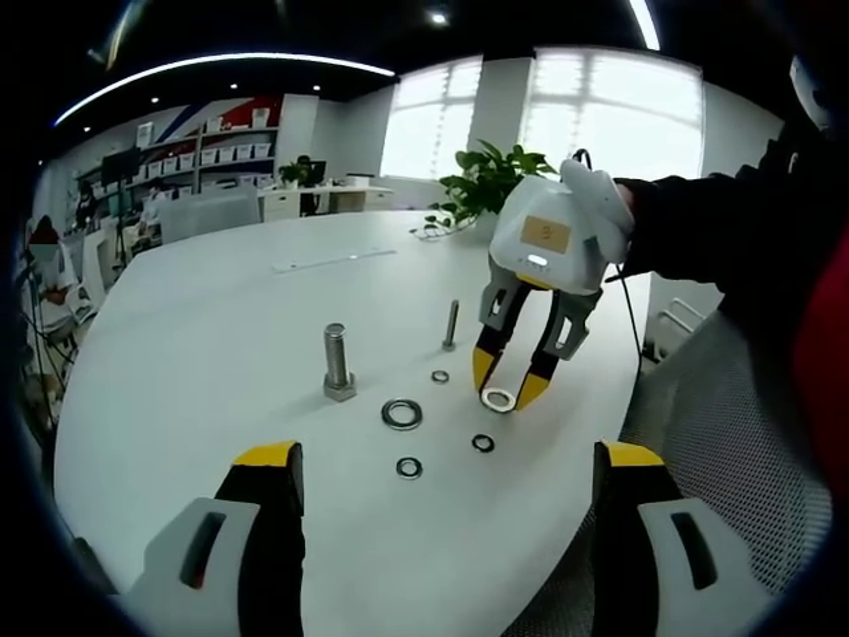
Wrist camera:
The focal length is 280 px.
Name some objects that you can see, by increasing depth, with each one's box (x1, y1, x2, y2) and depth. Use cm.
1. large metal bolt: [324, 322, 356, 402]; 23.5 cm
2. green potted plant: [423, 139, 556, 232]; 81.3 cm
3. white desk: [257, 186, 394, 222]; 235.9 cm
4. green potted plant: [279, 162, 309, 190]; 272.1 cm
5. white storage bin: [252, 107, 271, 129]; 323.7 cm
6. white storage bin: [236, 143, 253, 161]; 341.3 cm
7. white storage bin: [253, 143, 271, 158]; 364.7 cm

